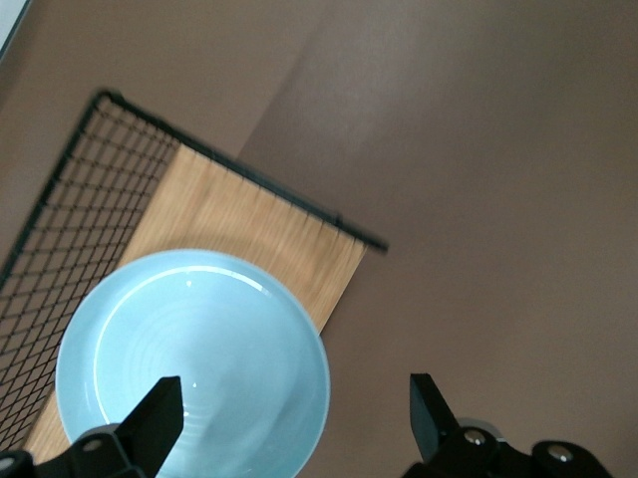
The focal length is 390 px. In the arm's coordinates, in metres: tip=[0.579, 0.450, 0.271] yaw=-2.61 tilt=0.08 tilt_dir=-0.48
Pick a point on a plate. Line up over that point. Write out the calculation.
Plate: pixel (200, 316)
Where the gripper would land: (309, 322)
Offset right in the picture ≈ -0.075 m
Offset up in the picture ≈ 0.002 m
Picture right, in the arm's axes = (cos(yaw), sin(yaw)) = (cos(-2.61), sin(-2.61)) = (-0.862, -0.507)
Picture up, in the arm's axes = (-sin(yaw), cos(yaw)) = (0.507, -0.862)
Move = offset right * picture right + offset up * picture up = -0.075 * (-0.862, -0.507) + 0.002 * (0.507, -0.862) = (0.066, 0.036) m
Target = tip + move = (0.579, 0.450) + (0.066, 0.036) = (0.645, 0.486) m
Distance to move = sqrt(0.066^2 + 0.036^2) = 0.075 m
Lined up before moving (within 0.02 m)? 0.075 >= 0.02, so no
